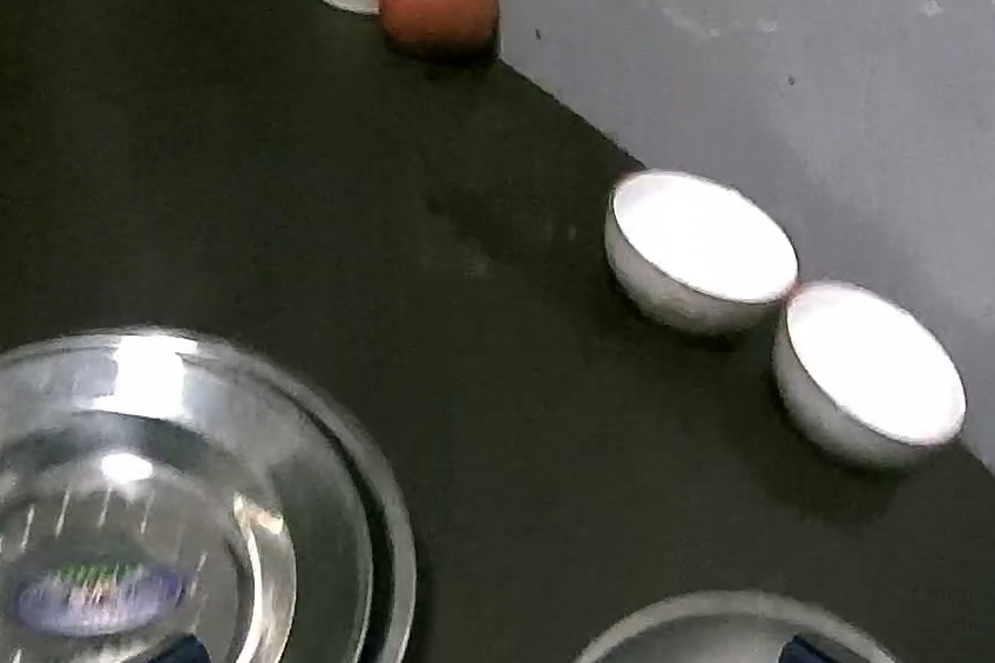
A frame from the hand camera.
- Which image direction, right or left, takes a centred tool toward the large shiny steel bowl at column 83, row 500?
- left
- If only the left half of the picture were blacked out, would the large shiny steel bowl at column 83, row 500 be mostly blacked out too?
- yes
